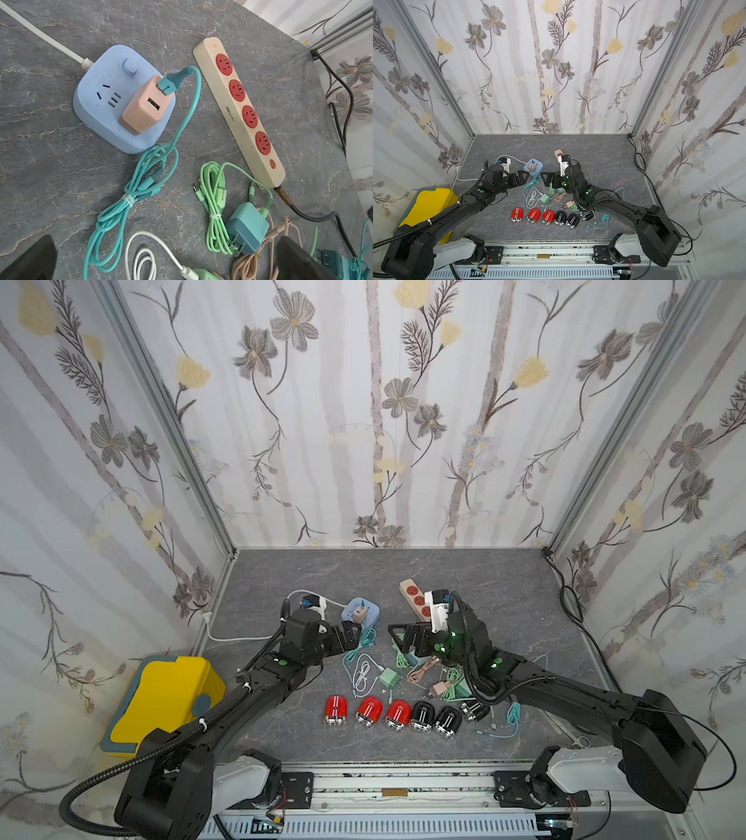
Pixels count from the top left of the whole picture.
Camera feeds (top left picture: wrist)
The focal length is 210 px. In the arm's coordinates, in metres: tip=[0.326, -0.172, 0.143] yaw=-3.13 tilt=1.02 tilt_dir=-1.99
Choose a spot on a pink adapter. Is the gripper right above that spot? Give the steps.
Pink adapter: pixel (145, 108)
Where the gripper would land: (92, 239)
Error right in the image ≈ 0.012 m
Error up in the image ≈ 0.094 m
Image right, in the arm's axes = (cos(yaw), sin(yaw)) = (cos(-3.13), sin(-3.13)) = (-1.000, -0.012)
Image up, in the arm's axes = (-sin(yaw), cos(yaw)) = (0.012, -1.000)
Move = error right * image right + error up * image up = 0.012 * (-1.000, -0.012) + 0.094 * (0.012, -1.000) = (-0.011, -0.094) m
Goal = tip + move = (0.326, -0.172) + (-0.011, -0.094) = (0.315, -0.266) m
Distance to move = sqrt((-0.011)^2 + (-0.094)^2) = 0.095 m
Lined up (within 0.02 m)? 0.095 >= 0.02, so no
